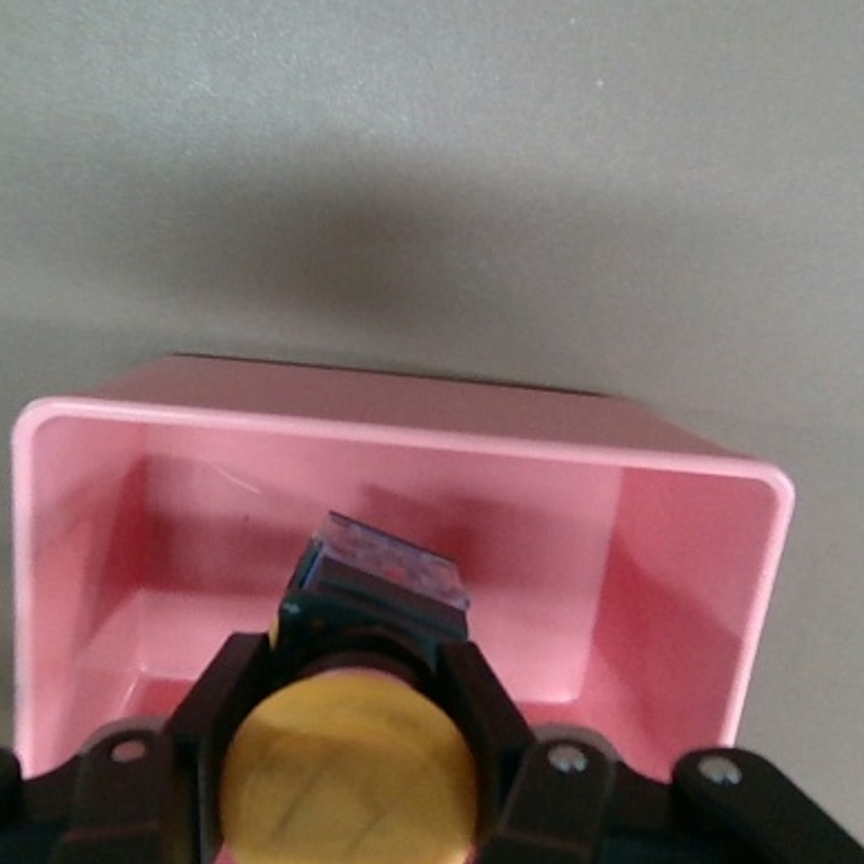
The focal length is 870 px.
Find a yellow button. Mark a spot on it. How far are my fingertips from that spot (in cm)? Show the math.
Where the fingertips would meet: at (360, 686), depth ≈ 16.4 cm
Yellow button: at (350, 776), depth ≈ 12.5 cm
Forward = object depth − fingertip depth = 12.5 − 16.4 = -3.9 cm
Right of the fingertips ≈ 0.1 cm
Down from the fingertips ≈ -0.1 cm
Total distance = √(forward² + right² + down²) = √((-3.9)² + 0.1² + (-0.1)²) = 3.9 cm
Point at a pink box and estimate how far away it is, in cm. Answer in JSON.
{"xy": [613, 537], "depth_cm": 24.0}
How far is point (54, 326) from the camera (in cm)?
21.9
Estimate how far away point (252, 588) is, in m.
0.236
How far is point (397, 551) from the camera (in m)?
0.196
